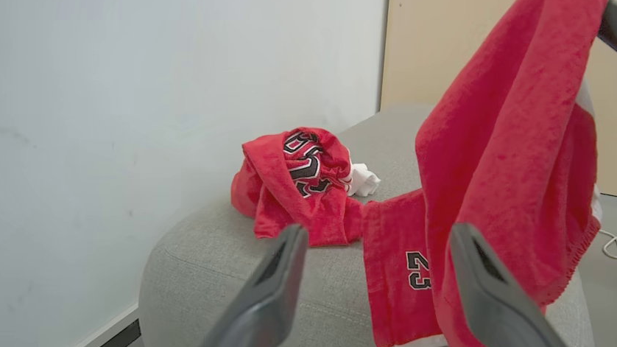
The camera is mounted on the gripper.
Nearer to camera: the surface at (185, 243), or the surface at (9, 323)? The surface at (185, 243)
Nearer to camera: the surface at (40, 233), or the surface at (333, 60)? The surface at (40, 233)
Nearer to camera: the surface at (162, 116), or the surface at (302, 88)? The surface at (162, 116)
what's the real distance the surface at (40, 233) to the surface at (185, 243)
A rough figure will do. About 26 cm
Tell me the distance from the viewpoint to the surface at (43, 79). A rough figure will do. About 55 cm
